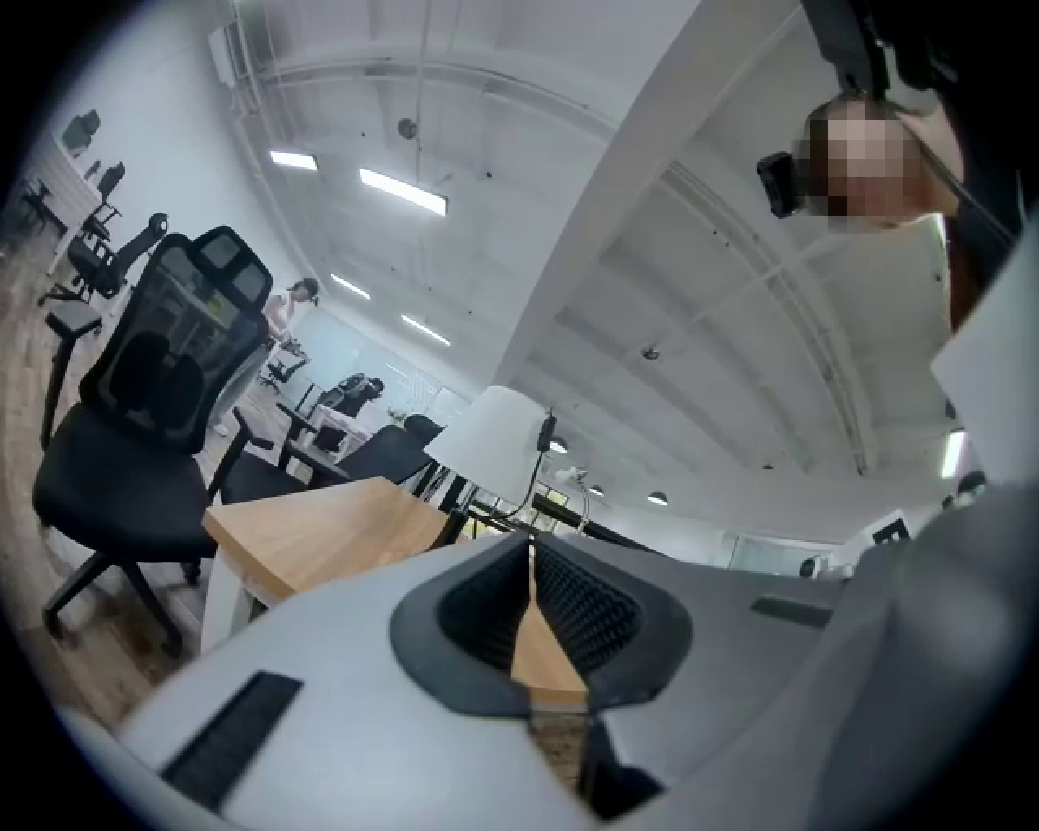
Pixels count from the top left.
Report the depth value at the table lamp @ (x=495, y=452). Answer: Around 0.369m.
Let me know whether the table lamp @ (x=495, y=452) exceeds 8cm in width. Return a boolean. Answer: True
